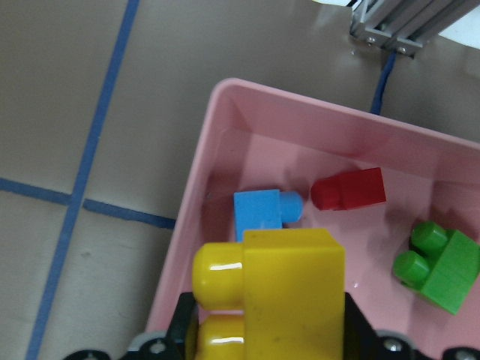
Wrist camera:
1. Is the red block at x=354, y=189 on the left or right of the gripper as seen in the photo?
right
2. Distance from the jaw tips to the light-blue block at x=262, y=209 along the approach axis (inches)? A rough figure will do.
approximately 5 inches
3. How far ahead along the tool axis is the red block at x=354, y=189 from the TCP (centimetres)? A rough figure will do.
approximately 14 centimetres
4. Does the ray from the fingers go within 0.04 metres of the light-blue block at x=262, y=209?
yes
